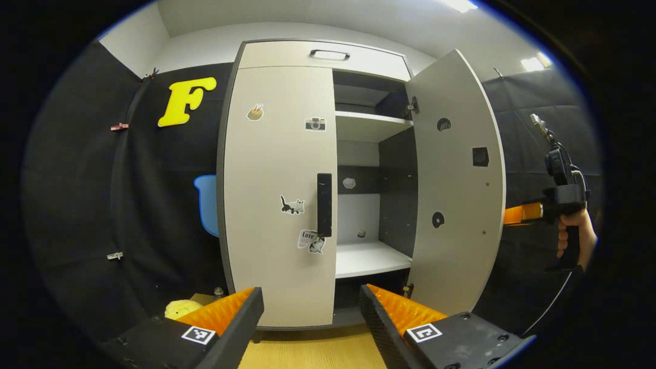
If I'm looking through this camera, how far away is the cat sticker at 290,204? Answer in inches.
16.2 inches

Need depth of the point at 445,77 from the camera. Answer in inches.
12.6 inches

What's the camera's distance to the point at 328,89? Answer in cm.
43.7 centimetres

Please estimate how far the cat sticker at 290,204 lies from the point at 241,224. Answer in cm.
12.3 centimetres

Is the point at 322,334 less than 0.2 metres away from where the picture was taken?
nope

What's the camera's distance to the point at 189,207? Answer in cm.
68.1 centimetres

